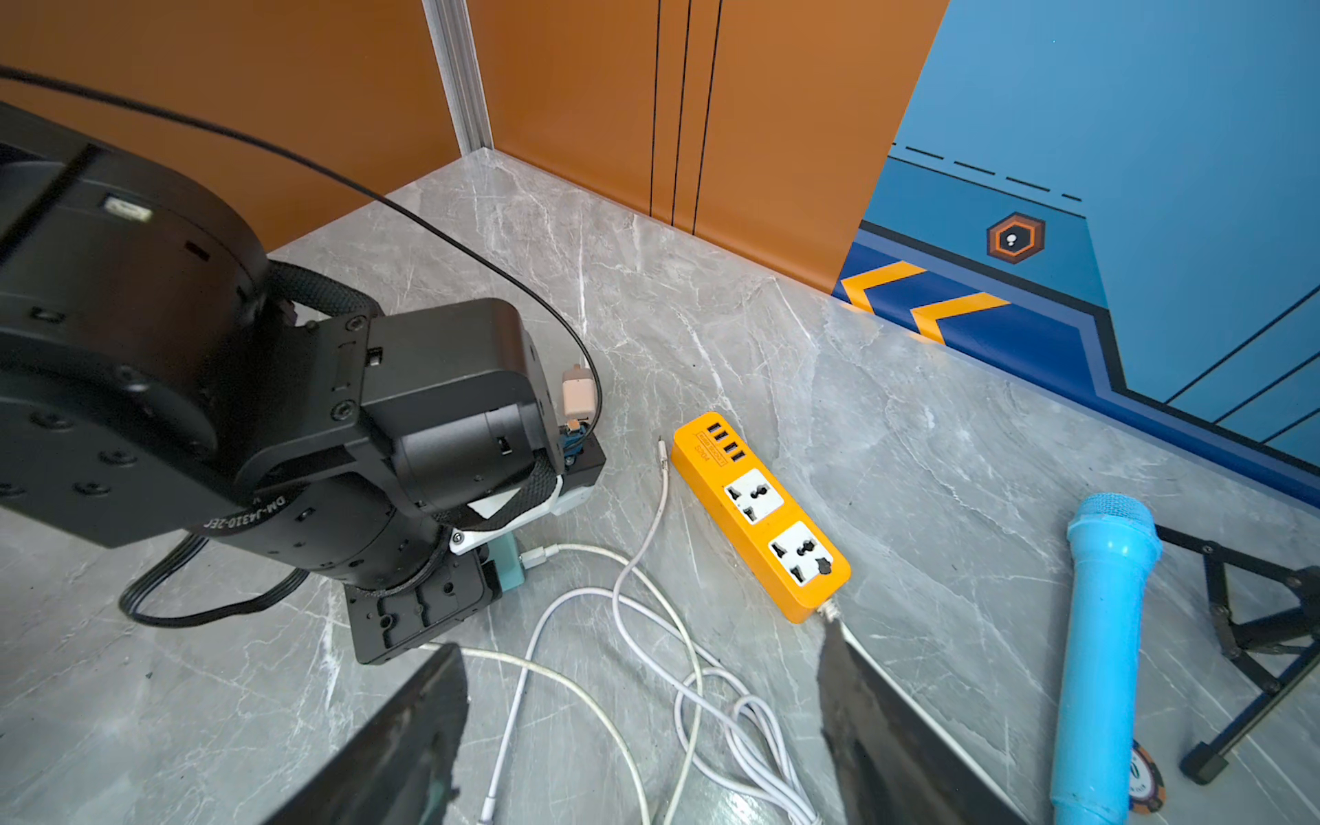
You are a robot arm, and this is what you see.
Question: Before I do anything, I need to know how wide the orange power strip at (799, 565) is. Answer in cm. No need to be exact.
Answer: 5 cm.

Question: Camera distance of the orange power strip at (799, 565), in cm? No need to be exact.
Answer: 32 cm.

